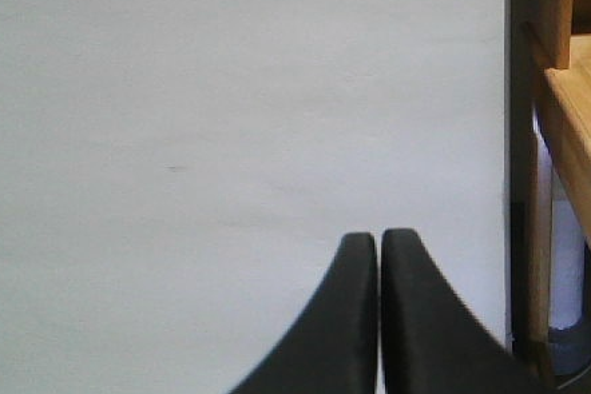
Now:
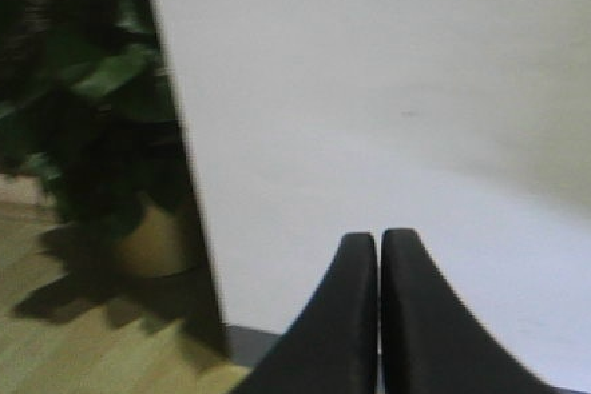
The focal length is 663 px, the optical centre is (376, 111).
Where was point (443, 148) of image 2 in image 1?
[218, 202]
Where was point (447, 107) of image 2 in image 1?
[217, 156]
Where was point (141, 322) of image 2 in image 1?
out of view
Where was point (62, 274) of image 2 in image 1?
out of view
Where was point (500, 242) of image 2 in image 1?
[294, 295]
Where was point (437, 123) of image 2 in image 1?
[208, 175]
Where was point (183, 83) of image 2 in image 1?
out of view
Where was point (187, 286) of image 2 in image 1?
out of view
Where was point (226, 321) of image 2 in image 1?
out of view
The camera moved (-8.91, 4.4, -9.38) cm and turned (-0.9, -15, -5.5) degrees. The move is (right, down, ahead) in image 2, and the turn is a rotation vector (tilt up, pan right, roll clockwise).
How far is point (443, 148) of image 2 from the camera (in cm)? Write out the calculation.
In image 1: (218, 202)
Lens distortion: small
With the camera's turn undone = (218, 202) rotated by (0.9, 15, 5.5) degrees = (387, 182)
Shift in x = 387 - 443 = -56 px
Pixels from centre = 387 - 376 = 11 px
Depth = (focal length × move right - pixels from centre × move ahead) / shift = (663 × (-8.91) - 11 × (-9.38)) / (-56) = (-5907.33 - (-103.18)) / (-56) = -5804.15 / (-56) = 103.6 cm
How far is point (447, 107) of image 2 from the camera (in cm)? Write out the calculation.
In image 1: (217, 156)
Lens distortion: small
With the camera's turn undone = (217, 156) rotated by (0.9, 15, 5.5) degrees = (390, 138)
Shift in x = 390 - 447 = -57 px
Pixels from centre = 390 - 376 = 14 px
Depth = (focal length × move right - pixels from centre × move ahead) / shift = (663 × (-8.91) - 14 × (-9.38)) / (-57) = (-5907.33 - (-131.32)) / (-57) = -5776.01 / (-57) = 101.3 cm
